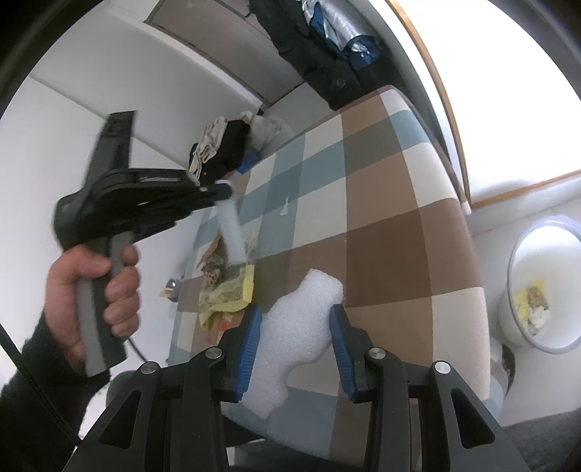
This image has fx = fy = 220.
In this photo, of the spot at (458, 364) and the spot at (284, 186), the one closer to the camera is the spot at (458, 364).
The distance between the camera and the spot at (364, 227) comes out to seventeen centimetres.
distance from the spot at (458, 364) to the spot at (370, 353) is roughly six centimetres
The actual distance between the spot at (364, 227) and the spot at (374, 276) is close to four centimetres.
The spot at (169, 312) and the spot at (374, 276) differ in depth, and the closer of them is the spot at (374, 276).
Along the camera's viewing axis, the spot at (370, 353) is seven centimetres out.
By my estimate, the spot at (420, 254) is thirteen centimetres from the camera.
